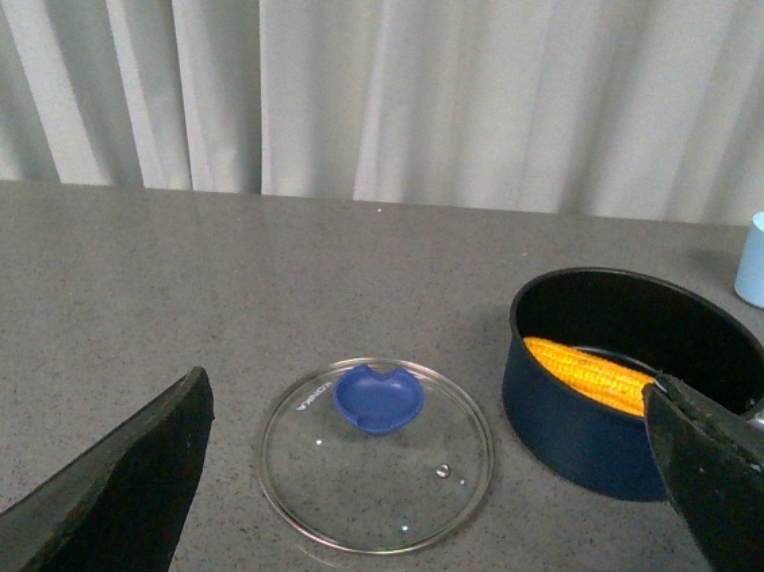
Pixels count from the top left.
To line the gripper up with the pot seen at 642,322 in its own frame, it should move 0.217 m to the right and 0.188 m down.
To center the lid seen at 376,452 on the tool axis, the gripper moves 0.006 m to the left and 0.231 m down.
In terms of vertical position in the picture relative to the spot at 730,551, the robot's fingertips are further up.
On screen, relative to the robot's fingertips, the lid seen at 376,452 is lower.
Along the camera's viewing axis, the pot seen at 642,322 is 0.449 m out.
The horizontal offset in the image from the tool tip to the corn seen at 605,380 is 0.148 m to the right.
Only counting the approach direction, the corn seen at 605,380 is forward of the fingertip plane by 0.202 m.
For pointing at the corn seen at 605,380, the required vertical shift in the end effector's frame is down.
